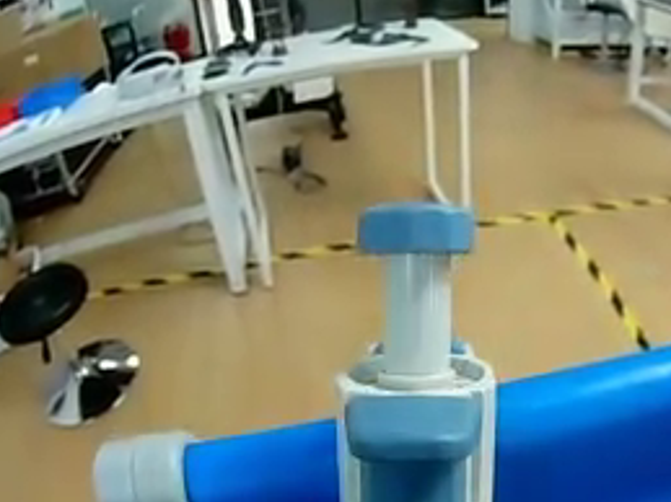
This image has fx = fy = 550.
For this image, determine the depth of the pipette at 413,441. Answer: 3.1 in
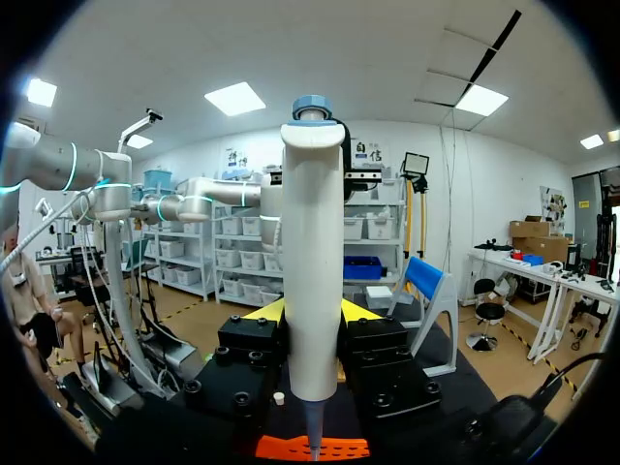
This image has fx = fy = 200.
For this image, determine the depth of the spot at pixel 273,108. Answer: 93.6 in
